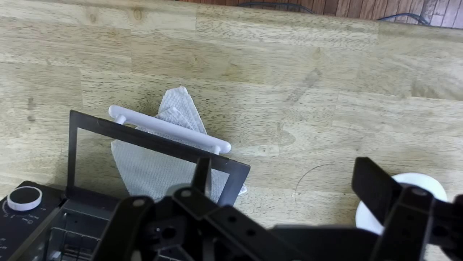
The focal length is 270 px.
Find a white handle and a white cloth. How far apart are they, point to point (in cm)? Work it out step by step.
White handle: at (124, 115), depth ≈ 41.5 cm
White cloth: at (153, 171), depth ≈ 46.0 cm
Offset across the image ≈ 10.0 cm
Depth offset = 46.0 − 41.5 = 4.5 cm
Distance = √(offset across the image² + depth offset²) = √(10.0² + 4.5²) = 11.0 cm
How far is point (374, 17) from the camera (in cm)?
122.8
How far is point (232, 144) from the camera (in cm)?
47.0
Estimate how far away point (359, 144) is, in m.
0.472
